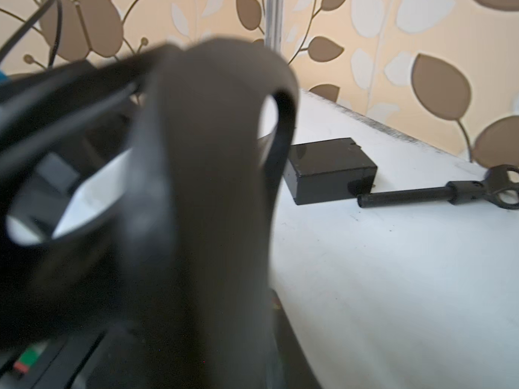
L/R offset to the black box at x=331, y=170 from the tips? Measure in metres. -> 0.129 right
Depth estimate for the black box at x=331, y=170, please. Measure in metres. Digits only. -> 0.308
